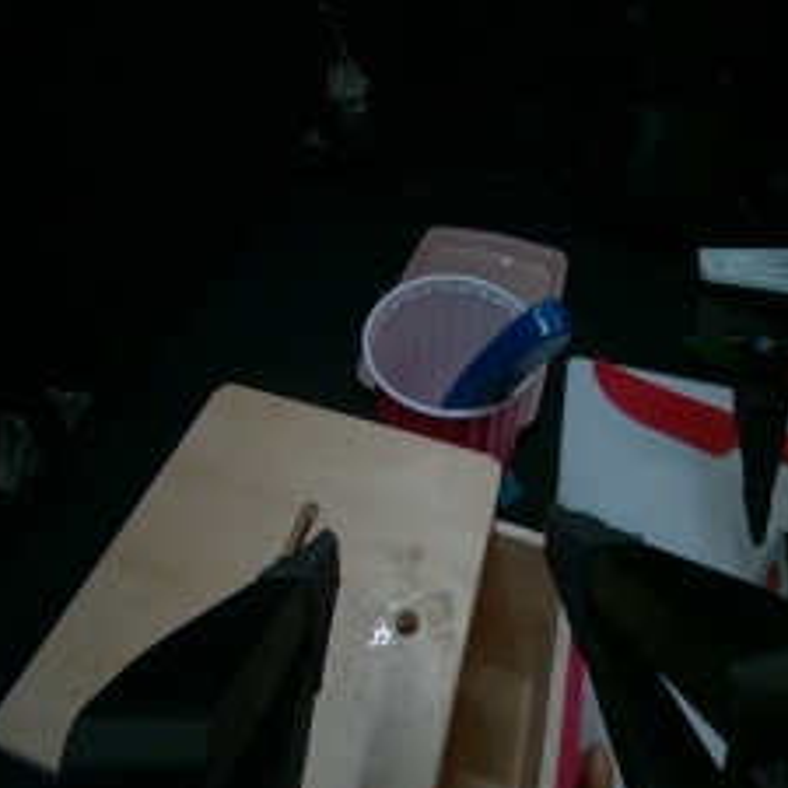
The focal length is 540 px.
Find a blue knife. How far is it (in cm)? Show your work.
Position in the image: (516, 341)
Edges: (460, 411), (562, 309)
Apparent size = √((562 − 460)² + (411 − 309)²) = 144 px
Physical size ≈ 5.7 cm
Distance from the camera = focal length × physical size ÷ apparent size = 540 × 5.7 ÷ 144 = 21.4 cm
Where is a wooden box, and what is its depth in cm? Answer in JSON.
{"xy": [362, 562], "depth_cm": 19.2}
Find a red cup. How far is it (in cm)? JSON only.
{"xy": [450, 351], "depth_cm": 31.3}
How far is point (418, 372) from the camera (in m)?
0.31
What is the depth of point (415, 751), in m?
0.15
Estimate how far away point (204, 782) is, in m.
0.07
